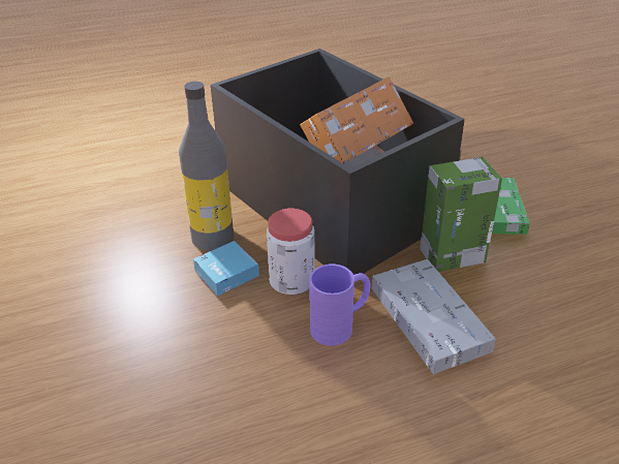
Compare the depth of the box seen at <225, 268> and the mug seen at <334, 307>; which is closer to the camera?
The mug

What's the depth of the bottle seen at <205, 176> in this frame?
1088 mm

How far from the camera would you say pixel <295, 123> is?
1381 mm

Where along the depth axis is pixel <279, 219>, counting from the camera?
1045 mm

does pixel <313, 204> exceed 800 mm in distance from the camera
Yes

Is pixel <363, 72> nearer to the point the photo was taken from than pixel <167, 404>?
No

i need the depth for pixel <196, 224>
1156 mm

